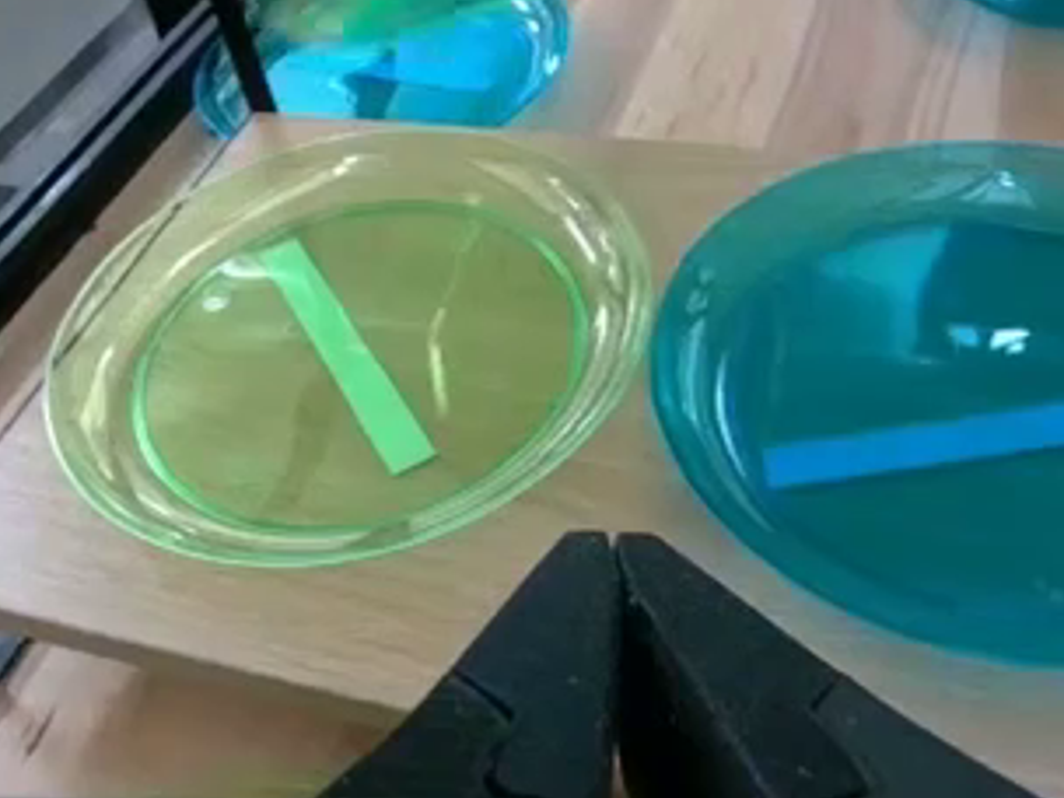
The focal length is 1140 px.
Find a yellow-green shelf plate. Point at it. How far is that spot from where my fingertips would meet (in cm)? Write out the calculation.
Where the fingertips would meet: pixel (623, 586), depth ≈ 11.0 cm
Yellow-green shelf plate: pixel (344, 379), depth ≈ 29.7 cm
Ahead = object depth - fingertip depth = 29.7 - 11.0 = 18.7 cm
Right of the fingertips ≈ -5.6 cm
Down from the fingertips ≈ -2.1 cm
Distance = √(ahead² + right² + down²) = √(18.7² + (-5.6)² + (-2.1)²) = 19.6 cm
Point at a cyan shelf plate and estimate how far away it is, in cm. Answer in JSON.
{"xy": [1030, 397], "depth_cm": 26.3}
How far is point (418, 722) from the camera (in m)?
0.068
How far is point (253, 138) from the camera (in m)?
0.381
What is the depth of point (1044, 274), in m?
0.286
